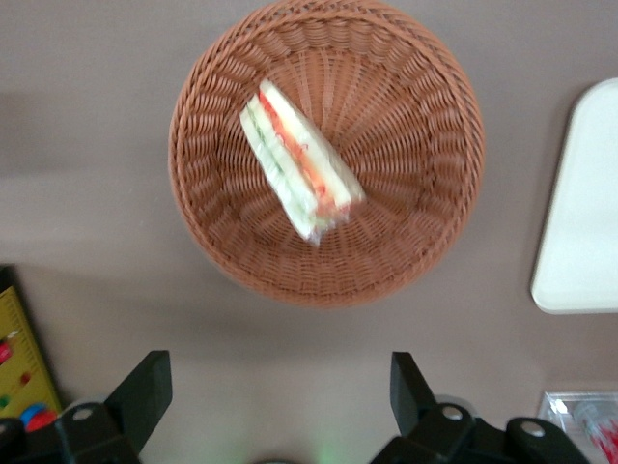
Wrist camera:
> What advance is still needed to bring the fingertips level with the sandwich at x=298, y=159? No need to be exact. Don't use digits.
One hundred fifty-six millimetres.
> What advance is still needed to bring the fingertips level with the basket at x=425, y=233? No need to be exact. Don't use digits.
Two hundred thirty-five millimetres.
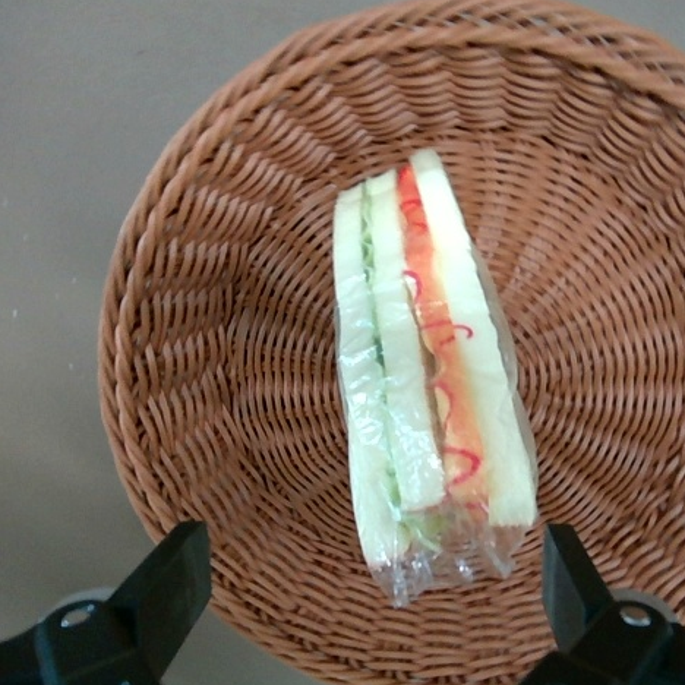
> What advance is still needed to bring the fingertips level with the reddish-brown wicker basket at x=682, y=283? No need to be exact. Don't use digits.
One hundred millimetres.
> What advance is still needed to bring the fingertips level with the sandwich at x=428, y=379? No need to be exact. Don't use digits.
Fourteen millimetres.
